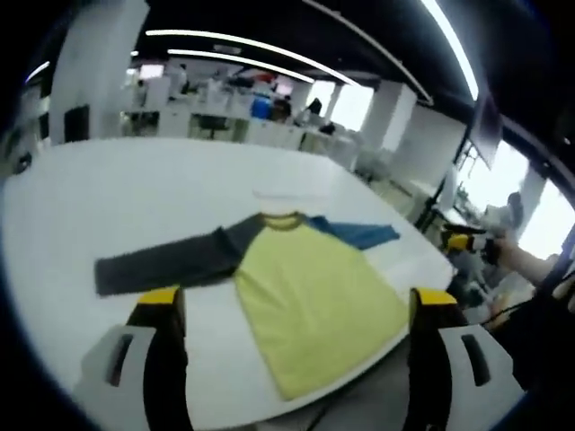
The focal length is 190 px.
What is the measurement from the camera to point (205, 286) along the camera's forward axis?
300mm

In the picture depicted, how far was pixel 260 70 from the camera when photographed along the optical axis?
5179mm

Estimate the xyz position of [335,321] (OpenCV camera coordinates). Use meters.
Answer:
(0.078, 0.215, 0.321)

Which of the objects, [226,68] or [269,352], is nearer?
[269,352]

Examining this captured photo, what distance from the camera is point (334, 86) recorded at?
17.555ft

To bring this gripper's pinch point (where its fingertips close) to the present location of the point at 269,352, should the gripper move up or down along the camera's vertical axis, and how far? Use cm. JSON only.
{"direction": "down", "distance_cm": 17.3}

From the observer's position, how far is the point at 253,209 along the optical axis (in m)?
0.56

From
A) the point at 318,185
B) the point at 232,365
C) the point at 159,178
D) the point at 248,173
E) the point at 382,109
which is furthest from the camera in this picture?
the point at 382,109

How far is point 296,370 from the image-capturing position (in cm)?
22.0

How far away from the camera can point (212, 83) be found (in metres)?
4.26

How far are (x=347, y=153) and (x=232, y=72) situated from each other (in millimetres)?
5268

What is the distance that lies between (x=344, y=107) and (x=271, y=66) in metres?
2.86

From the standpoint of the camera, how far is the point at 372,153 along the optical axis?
3.38m

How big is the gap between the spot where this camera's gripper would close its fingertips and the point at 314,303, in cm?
26.0

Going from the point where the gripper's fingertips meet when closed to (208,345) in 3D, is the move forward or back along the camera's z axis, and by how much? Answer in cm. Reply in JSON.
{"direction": "forward", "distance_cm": 9.0}

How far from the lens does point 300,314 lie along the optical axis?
315 millimetres

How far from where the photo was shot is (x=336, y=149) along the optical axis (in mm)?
2432

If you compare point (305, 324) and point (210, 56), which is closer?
point (305, 324)

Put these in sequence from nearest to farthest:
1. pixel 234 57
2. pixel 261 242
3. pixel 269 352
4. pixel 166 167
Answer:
pixel 269 352 → pixel 261 242 → pixel 166 167 → pixel 234 57

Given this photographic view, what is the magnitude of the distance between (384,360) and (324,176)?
89.6 cm

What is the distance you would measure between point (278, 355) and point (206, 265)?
216 millimetres

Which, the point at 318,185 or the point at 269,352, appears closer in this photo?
the point at 269,352

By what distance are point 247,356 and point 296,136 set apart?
265.9 centimetres

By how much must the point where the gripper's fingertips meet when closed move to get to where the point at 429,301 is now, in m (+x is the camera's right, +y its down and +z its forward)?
(0.074, -0.001, -0.049)

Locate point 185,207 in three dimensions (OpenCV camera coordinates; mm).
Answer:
(-297, -6, 457)

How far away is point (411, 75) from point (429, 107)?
4.639 feet

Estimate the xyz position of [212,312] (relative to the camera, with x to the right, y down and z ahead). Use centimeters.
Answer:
(-13.9, 17.1, 26.6)
